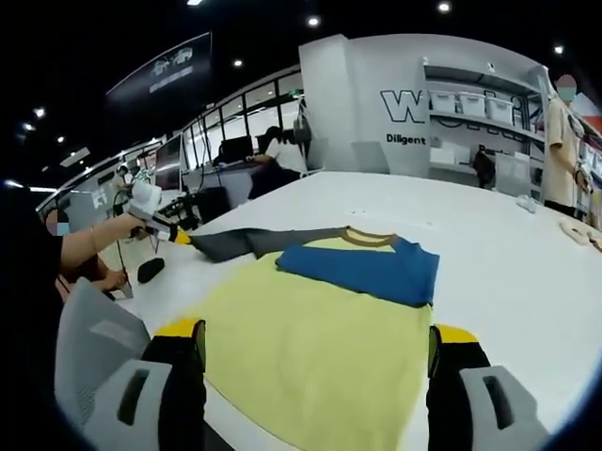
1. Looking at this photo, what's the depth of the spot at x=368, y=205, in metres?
around 0.637 m
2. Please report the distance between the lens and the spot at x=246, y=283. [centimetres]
around 35.2 cm
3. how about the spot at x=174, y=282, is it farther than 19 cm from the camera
yes
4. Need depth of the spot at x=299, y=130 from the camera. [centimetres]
around 237.3 cm
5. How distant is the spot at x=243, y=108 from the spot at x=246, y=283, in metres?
around 4.513 m
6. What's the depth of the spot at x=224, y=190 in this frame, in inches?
around 92.9 in
